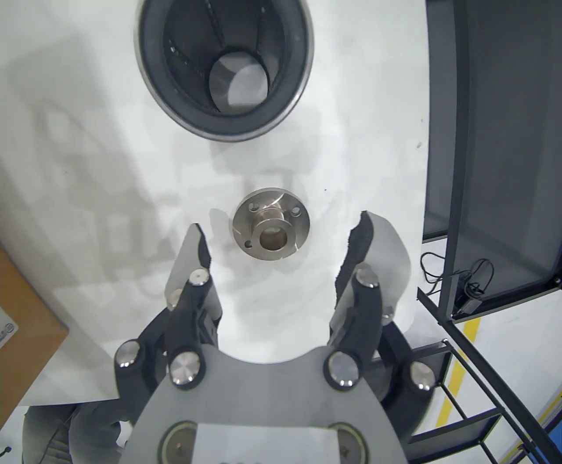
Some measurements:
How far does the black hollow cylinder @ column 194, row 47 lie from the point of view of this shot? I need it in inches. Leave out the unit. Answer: 3.2
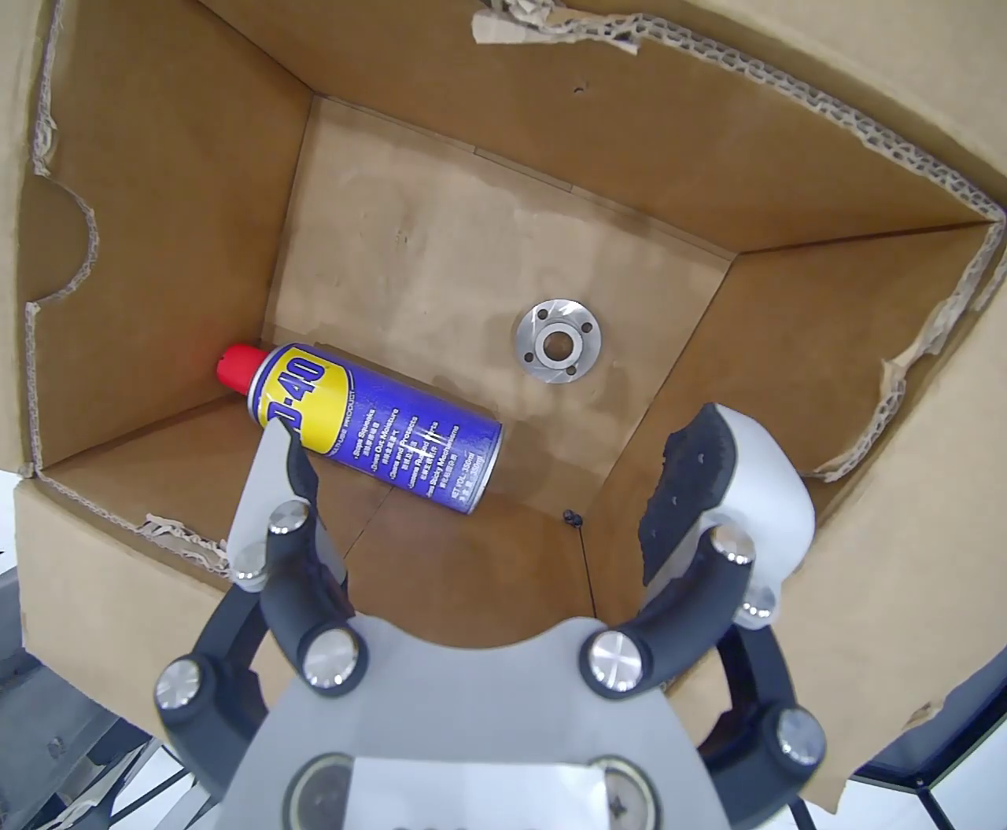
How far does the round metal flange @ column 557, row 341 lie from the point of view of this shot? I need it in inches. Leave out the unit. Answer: 9.9
